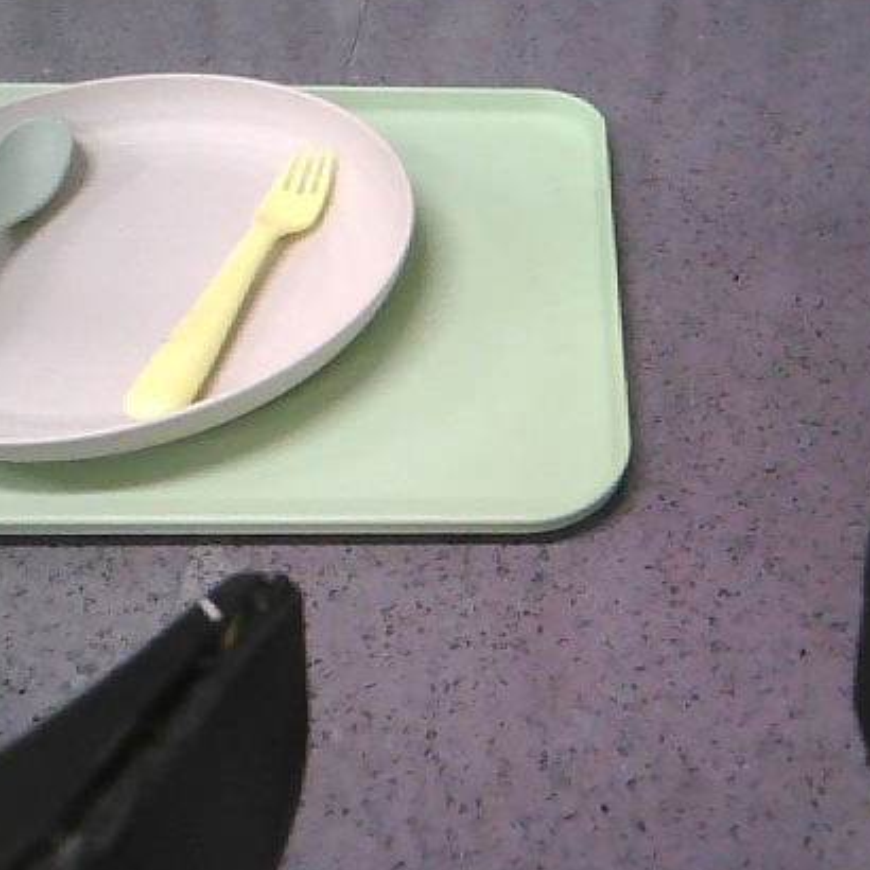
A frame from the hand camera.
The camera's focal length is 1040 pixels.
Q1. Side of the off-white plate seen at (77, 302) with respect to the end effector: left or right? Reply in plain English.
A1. For the off-white plate, it's left.

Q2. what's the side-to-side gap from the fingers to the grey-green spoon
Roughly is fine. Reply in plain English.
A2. 9 inches to the left to line up with the grey-green spoon.

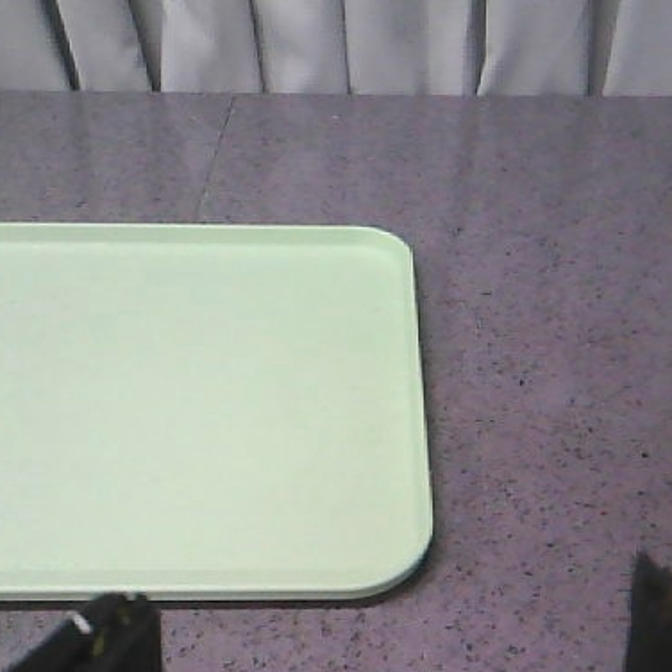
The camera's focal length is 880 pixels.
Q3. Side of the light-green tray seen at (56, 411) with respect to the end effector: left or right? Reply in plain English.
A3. For the light-green tray, it's left.

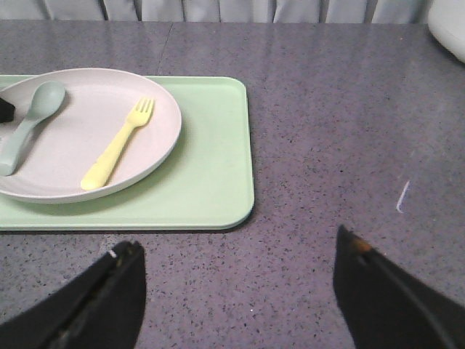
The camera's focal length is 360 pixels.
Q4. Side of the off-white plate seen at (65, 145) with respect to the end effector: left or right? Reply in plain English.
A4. For the off-white plate, it's left.

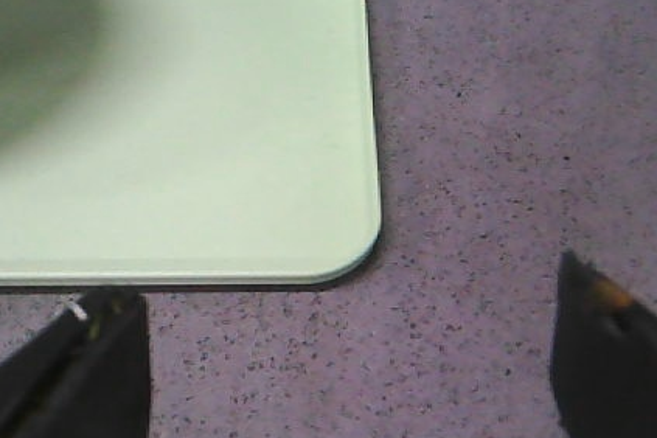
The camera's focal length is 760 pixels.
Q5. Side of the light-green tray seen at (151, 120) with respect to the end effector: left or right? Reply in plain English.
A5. For the light-green tray, it's left.

